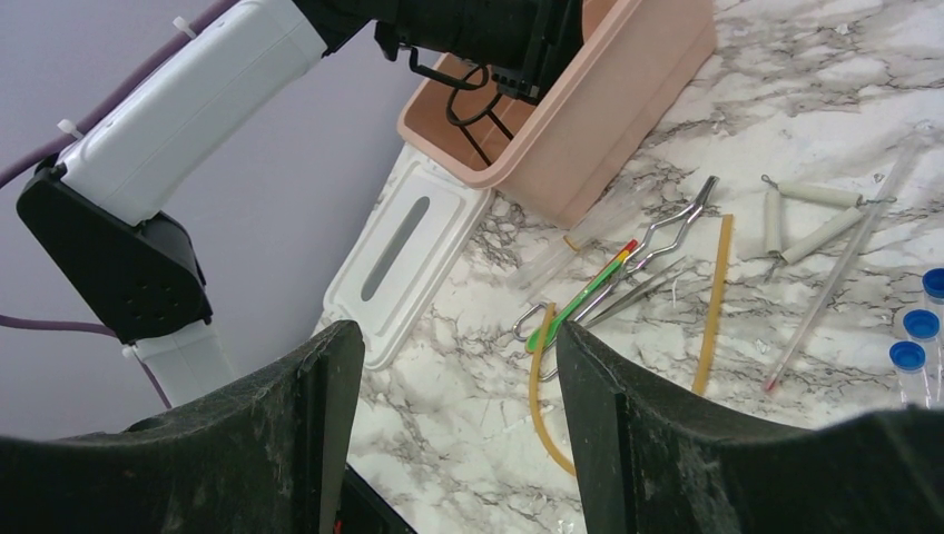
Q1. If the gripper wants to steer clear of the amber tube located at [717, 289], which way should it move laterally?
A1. left

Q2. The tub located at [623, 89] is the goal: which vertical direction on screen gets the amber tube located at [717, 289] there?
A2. up

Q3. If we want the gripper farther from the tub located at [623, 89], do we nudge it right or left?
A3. left

